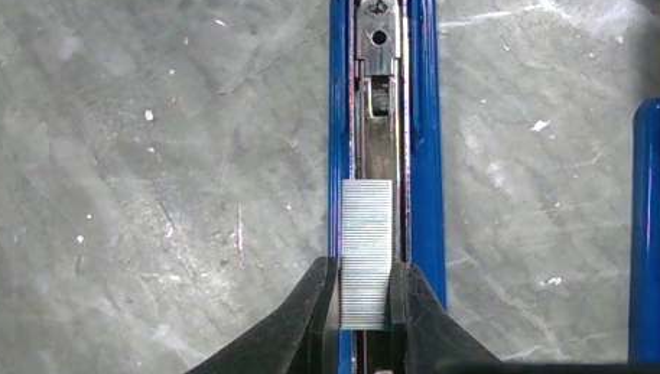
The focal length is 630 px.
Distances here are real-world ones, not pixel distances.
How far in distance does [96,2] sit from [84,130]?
0.134 ft

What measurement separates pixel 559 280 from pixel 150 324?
0.126 metres

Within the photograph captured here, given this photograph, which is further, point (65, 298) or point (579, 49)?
point (65, 298)

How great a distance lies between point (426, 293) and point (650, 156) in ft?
0.319

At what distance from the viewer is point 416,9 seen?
0.540ft

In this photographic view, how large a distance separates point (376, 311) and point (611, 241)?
8.2 centimetres

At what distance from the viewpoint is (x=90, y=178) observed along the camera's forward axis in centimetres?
20.5

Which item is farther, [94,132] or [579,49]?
[94,132]

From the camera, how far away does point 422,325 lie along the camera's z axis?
3.89 inches

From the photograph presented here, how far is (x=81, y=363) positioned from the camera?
20.4 cm

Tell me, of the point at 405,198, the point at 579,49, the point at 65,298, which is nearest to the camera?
the point at 405,198

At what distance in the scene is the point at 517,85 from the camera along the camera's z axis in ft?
0.610

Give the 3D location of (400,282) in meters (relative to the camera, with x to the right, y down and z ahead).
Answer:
(0.014, 0.019, 0.124)

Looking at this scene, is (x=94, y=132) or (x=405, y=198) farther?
(x=94, y=132)

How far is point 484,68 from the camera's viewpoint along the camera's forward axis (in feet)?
0.616

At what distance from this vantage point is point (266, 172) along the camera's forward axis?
197mm

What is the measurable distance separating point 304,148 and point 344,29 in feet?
0.131

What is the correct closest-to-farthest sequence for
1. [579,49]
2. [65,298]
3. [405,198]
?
[405,198]
[579,49]
[65,298]

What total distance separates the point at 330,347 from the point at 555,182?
0.346 ft

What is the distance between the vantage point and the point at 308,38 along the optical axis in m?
0.196

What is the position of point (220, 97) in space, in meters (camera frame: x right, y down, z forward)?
(-0.034, -0.028, 0.200)

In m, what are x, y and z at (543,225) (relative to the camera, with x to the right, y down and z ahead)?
(0.065, 0.012, 0.183)

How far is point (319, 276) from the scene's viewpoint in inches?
5.23
